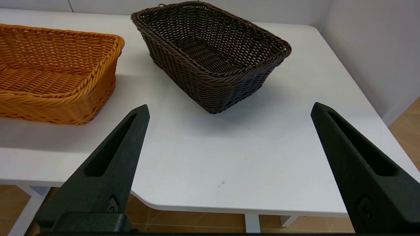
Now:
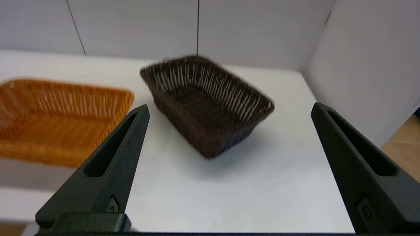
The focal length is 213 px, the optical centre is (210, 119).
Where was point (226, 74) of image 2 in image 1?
[232, 20]
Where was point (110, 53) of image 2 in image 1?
[100, 8]
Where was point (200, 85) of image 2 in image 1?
[202, 37]
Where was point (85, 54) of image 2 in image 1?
[72, 11]
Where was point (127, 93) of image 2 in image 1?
[116, 37]
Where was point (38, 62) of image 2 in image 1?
[19, 18]
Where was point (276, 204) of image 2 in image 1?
[293, 159]
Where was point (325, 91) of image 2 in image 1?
[343, 44]
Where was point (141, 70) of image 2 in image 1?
[132, 15]
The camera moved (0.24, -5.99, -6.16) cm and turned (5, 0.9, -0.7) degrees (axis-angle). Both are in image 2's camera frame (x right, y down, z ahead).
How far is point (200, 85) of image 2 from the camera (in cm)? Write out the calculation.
In image 1: (202, 37)
Lens distortion: small
With the camera's turn undone = (202, 37) rotated by (-5, -0.9, 0.7) degrees = (200, 58)
Shift in y = 58 - 85 = -27 px
Pixels from centre = 58 - 119 = -61 px
Depth = (focal length × move down - pixels from centre × move ahead) / shift = (213 × (-5.99) - (-61) × (-6.16)) / (-27) = (-1275.87 - 375.76) / (-27) = -1651.63 / (-27) = 61.2 cm
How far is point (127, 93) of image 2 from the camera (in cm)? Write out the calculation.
In image 1: (116, 37)
Lens distortion: small
With the camera's turn undone = (116, 37) rotated by (-5, -0.9, 0.7) degrees = (116, 56)
Shift in y = 56 - 93 = -37 px
Pixels from centre = 56 - 119 = -63 px
Depth = (focal length × move down - pixels from centre × move ahead) / shift = (213 × (-5.99) - (-63) × (-6.16)) / (-37) = (-1275.87 - 388.08) / (-37) = -1663.95 / (-37) = 45.0 cm
